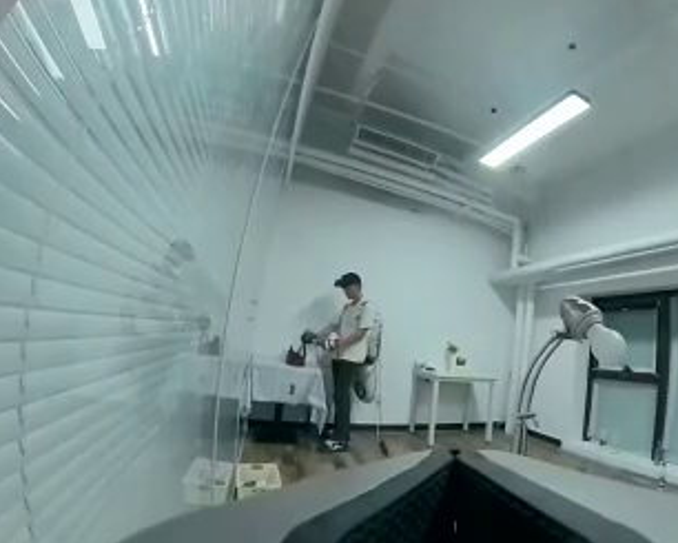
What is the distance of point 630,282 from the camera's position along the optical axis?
238.8cm

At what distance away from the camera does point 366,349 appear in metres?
3.145

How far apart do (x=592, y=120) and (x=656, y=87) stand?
0.718 meters

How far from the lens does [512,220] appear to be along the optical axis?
12.412 feet

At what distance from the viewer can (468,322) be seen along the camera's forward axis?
153.73 inches

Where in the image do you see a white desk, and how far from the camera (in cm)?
(457, 377), 330.7 cm

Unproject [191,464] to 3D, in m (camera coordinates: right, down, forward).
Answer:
(-0.396, 0.468, 0.794)

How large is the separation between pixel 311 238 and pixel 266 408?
5.891ft

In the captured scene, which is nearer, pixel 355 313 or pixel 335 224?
pixel 355 313

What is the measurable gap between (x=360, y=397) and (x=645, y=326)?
3.131 metres

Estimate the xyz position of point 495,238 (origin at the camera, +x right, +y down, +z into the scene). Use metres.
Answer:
(2.057, -0.475, 4.141)

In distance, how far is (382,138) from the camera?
327.0 cm

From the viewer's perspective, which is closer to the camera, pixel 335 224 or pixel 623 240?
pixel 623 240

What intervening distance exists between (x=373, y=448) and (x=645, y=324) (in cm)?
307.2

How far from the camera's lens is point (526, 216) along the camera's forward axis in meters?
3.981

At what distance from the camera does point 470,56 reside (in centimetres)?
242.1

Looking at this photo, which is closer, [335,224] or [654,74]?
[654,74]

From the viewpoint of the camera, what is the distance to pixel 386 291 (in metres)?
3.809
